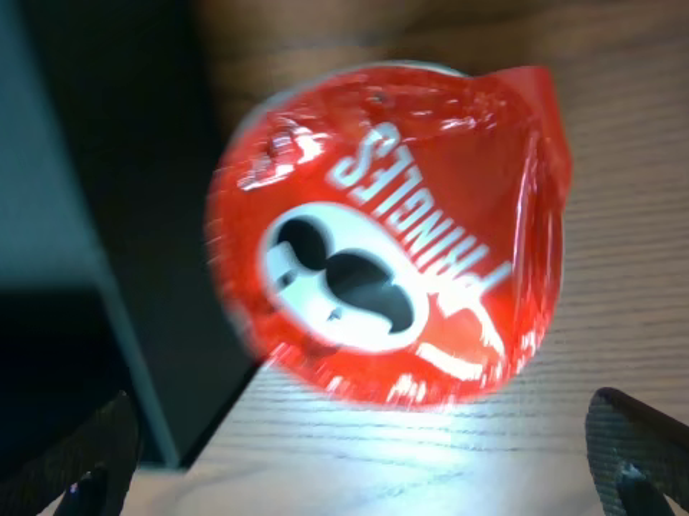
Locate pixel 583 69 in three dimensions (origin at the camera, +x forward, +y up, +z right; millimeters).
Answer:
(152, 63, 79)

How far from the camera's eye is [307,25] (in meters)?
0.167

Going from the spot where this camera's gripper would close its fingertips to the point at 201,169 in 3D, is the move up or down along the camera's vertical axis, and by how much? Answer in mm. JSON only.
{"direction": "up", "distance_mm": 68}

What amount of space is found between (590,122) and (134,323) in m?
0.162

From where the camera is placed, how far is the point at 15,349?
26.5 centimetres

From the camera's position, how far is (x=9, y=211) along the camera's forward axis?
23.0cm

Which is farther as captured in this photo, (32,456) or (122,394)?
(122,394)

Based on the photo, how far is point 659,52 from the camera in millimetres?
145

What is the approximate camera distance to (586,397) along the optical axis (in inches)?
7.72

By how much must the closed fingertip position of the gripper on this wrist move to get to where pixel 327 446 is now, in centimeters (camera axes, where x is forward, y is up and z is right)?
(14.7, -6.3, -1.0)

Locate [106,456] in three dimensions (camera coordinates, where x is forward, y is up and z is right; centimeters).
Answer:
(8.6, -3.7, -4.4)

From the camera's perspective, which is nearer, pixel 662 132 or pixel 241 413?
pixel 662 132

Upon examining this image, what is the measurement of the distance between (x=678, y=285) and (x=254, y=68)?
0.588ft

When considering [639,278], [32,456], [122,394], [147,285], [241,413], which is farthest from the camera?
[241,413]

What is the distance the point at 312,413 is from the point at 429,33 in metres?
0.180

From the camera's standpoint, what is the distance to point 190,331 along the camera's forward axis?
16.5cm

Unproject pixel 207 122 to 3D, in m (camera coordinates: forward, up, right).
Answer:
(0.182, 0.053, -0.053)

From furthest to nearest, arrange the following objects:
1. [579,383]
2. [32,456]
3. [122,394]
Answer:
[579,383], [122,394], [32,456]

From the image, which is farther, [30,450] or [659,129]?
[659,129]

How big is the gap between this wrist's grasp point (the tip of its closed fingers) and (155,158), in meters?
0.108

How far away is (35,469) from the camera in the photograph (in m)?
0.069

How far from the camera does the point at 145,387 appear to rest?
5.68 inches

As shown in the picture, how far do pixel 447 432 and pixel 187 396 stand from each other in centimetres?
12.4

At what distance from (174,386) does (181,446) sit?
2.1 centimetres

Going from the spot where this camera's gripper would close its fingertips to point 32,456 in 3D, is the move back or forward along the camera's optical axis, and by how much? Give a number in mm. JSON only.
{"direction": "back", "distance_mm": 26}

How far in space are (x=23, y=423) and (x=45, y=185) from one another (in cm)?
10.6

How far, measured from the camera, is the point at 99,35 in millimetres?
132
